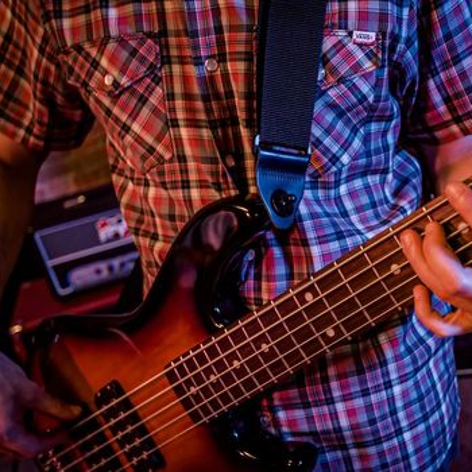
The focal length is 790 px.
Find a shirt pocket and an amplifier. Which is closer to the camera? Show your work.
Shirt pocket: pixel (344, 97), depth: about 71.0 cm
Amplifier: pixel (84, 243), depth: about 144.6 cm
Compare the depths: 71.0 < 144.6
Closer: shirt pocket
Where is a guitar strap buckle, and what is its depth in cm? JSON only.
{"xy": [281, 180], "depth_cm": 69.8}
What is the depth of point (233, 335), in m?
0.752
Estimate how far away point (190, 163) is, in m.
0.730
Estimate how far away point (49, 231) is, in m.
1.435
